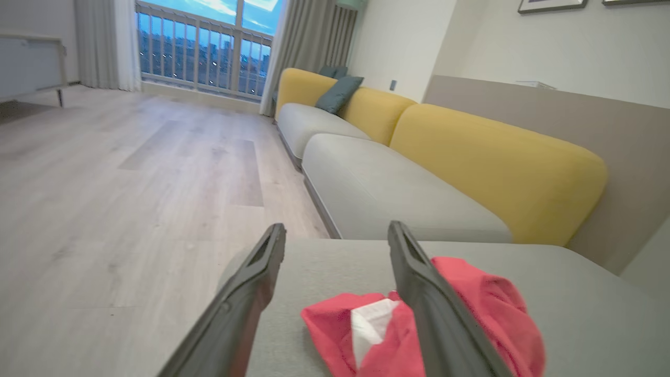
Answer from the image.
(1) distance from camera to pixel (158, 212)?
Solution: 1102 mm
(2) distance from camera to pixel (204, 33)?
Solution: 3190 mm
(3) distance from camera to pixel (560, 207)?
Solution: 878 mm
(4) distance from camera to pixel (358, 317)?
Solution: 277 mm
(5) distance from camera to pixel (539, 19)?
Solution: 1506 mm
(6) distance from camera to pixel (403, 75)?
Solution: 2375 mm
